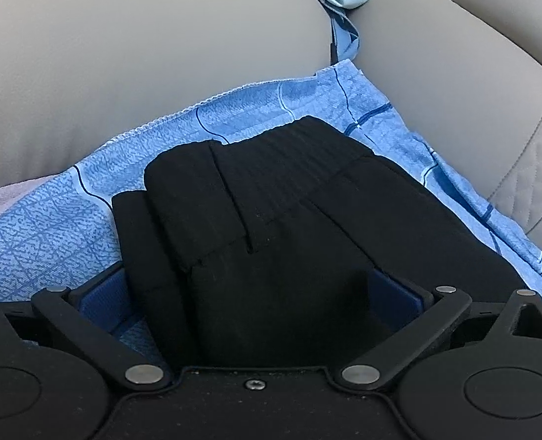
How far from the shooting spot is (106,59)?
17.7cm

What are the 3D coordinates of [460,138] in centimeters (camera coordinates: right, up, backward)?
(24.2, 9.8, -42.0)

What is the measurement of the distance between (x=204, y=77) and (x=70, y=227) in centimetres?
14.7

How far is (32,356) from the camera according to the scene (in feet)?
0.195

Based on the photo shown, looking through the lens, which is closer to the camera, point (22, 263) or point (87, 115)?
point (22, 263)

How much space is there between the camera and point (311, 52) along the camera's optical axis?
371 mm

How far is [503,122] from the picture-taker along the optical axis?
39.6 cm

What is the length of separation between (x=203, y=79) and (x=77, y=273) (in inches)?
6.41

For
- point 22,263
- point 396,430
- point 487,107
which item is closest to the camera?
point 396,430

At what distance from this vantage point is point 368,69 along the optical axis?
0.455m

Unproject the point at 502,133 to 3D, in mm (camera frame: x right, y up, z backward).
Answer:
(297, 102, -398)

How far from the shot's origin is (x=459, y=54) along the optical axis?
41.0 cm

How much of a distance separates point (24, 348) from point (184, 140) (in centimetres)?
18.2

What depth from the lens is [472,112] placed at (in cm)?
41.0

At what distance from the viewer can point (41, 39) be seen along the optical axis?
14.1cm

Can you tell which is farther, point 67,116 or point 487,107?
point 487,107

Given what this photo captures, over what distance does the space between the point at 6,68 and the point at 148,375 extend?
152 mm

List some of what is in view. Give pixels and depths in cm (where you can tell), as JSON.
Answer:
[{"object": "blue patterned cloth", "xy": [24, 243], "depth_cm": 13.0}, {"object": "black pants", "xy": [276, 223]}]
